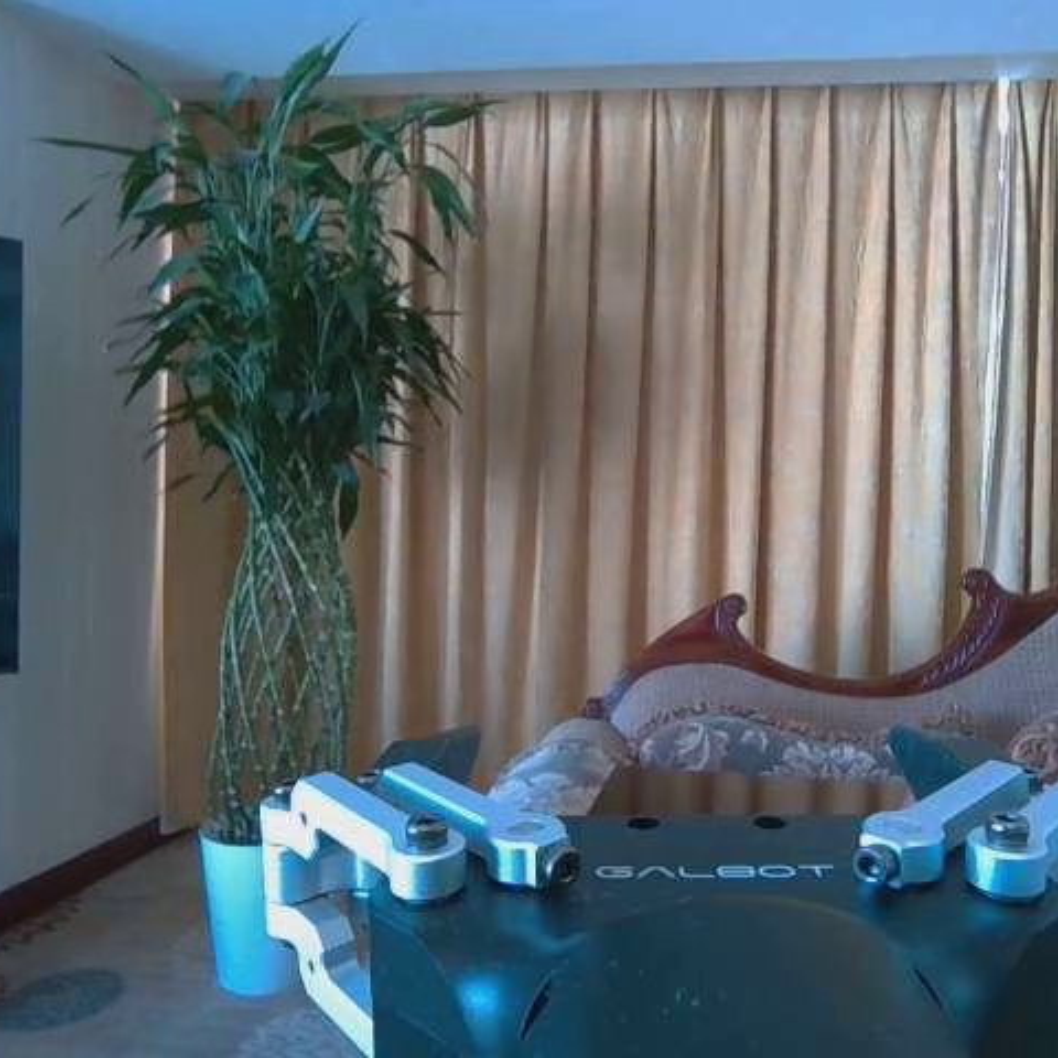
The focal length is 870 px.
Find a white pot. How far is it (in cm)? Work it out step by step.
Location: (254, 964)
Endpoints: (236, 844), (261, 994)
Span in pixels = √((261 - 236)² + (994 - 844)²) = 152 px
Actual span ≈ 34.5 cm
Depth = focal length · actual span / span in pixels = 870 · 34.5 / 152 = 197.5 cm
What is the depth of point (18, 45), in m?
2.13
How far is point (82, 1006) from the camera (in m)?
1.85
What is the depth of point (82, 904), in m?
2.30
